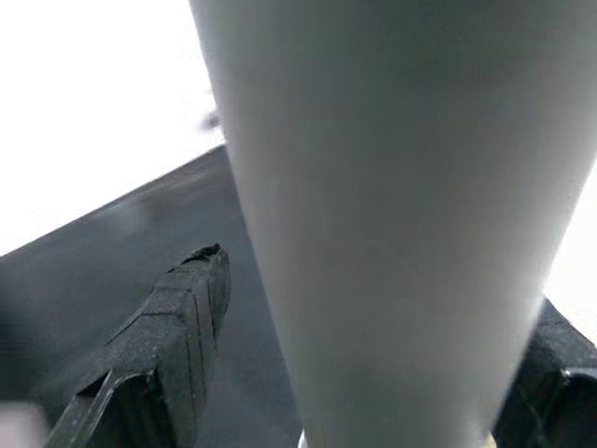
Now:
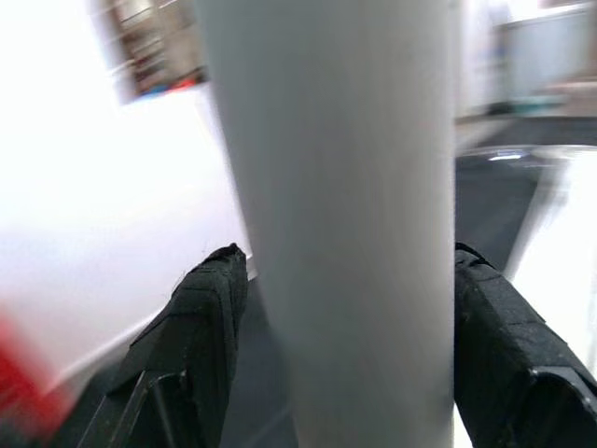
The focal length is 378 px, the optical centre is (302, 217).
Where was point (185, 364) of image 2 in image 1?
on the gripper
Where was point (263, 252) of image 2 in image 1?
moved
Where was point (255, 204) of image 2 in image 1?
moved
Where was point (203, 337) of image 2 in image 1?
on the gripper
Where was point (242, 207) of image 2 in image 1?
moved
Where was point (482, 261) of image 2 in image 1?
on the gripper
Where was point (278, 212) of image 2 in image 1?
moved
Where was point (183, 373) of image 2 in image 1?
on the gripper
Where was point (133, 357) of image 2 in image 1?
on the gripper
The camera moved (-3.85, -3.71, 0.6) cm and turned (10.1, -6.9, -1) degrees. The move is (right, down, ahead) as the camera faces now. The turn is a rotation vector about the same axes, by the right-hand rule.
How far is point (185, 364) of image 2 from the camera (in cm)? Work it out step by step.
Match in image 1: it moves with the camera, so can't triangulate
Estimated depth ~ 6.3 cm
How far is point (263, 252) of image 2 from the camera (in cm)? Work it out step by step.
Match in image 1: it moved, so can't triangulate
Estimated depth ~ 6.6 cm
